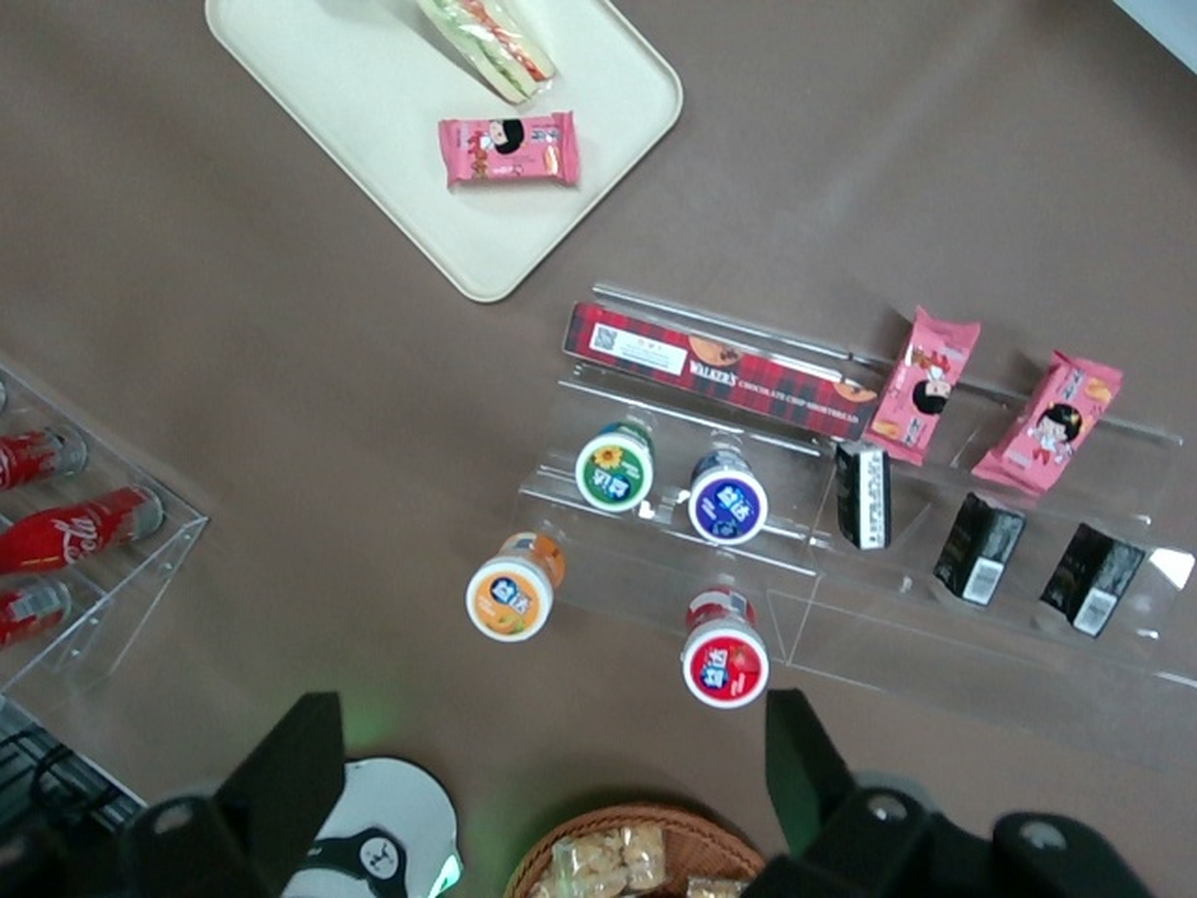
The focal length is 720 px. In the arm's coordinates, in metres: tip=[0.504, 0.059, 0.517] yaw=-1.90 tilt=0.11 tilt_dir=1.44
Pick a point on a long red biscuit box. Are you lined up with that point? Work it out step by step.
Long red biscuit box: at (721, 371)
Where the gripper would land: (659, 428)
Offset right in the image ≈ 0.050 m
Offset up in the image ≈ 0.052 m
Image right, in the arm's axes = (cos(yaw), sin(yaw)) = (cos(-1.90), sin(-1.90)) = (-0.323, -0.946)
Image up, in the arm's axes = (-sin(yaw), cos(yaw)) = (0.946, -0.323)
Move = offset right × image right + offset up × image up = 0.050 × (-0.323, -0.946) + 0.052 × (0.946, -0.323) = (0.033, -0.064) m
Target = tip + move = (0.504, 0.059) + (0.033, -0.064) = (0.537, -0.005) m
Length of the move = √(0.033² + (-0.064)²) = 0.072 m
Lined up (within 0.02 m)? 0.072 ≥ 0.02, so no
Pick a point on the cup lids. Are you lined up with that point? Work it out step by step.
Cup lids: at (728, 502)
Where the gripper would land: (659, 428)
Offset right in the image ≈ 0.053 m
Offset up in the image ≈ -0.037 m
Image right, in the arm's axes = (cos(yaw), sin(yaw)) = (cos(-1.90), sin(-1.90)) = (-0.323, -0.946)
Image up, in the arm's axes = (-sin(yaw), cos(yaw)) = (0.946, -0.323)
Move = offset right × image right + offset up × image up = 0.053 × (-0.323, -0.946) + (-0.037) × (0.946, -0.323) = (-0.052, -0.038) m
Target = tip + move = (0.504, 0.059) + (-0.052, -0.038) = (0.452, 0.021) m
Length of the move = √((-0.052)² + (-0.038)²) = 0.064 m
Lined up (within 0.02 m)? 0.064 ≥ 0.02, so no
